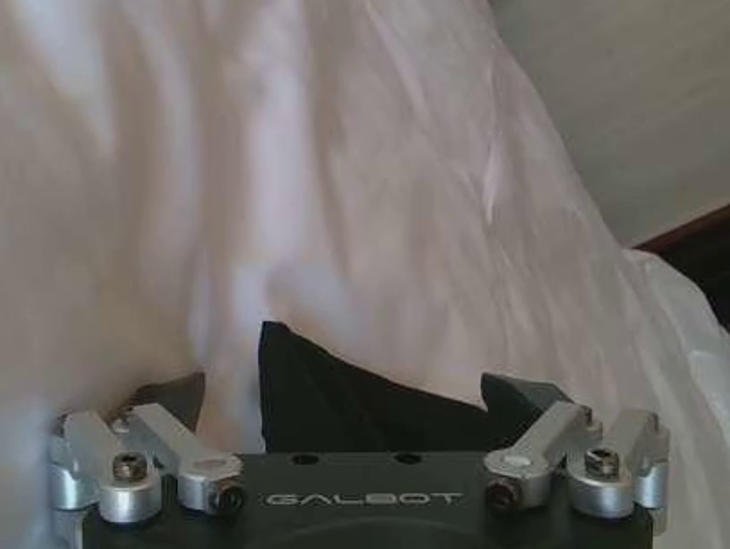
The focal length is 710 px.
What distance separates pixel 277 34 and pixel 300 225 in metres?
0.115

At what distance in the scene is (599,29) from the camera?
3.172m

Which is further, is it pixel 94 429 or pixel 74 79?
pixel 74 79

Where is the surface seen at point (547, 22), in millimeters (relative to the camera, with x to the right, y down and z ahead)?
(819, -1134, 3181)

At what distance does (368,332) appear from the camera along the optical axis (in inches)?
11.02

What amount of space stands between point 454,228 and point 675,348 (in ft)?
3.076

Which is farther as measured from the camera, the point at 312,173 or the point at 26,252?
the point at 312,173

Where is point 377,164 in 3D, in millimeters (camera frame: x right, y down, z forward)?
(6, -57, 365)

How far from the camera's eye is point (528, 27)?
3198mm

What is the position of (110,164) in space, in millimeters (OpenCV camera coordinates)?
(-67, -29, 180)

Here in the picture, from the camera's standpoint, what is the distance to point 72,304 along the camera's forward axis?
14.8 centimetres

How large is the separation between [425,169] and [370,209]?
0.105 m

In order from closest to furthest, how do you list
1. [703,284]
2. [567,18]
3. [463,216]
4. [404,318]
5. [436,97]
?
[404,318] < [463,216] < [436,97] < [567,18] < [703,284]

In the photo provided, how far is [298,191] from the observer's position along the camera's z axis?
28.2 centimetres

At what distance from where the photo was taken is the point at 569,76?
10.803 feet

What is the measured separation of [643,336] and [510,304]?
23.65 inches

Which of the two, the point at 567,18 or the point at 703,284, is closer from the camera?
the point at 567,18

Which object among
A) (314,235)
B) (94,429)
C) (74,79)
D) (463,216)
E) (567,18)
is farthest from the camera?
(567,18)

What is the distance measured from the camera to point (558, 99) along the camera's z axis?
335.3 centimetres

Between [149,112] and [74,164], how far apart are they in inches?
1.92

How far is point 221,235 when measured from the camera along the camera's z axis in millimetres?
226

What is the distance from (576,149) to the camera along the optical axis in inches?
136.57

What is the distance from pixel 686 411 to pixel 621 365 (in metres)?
0.198
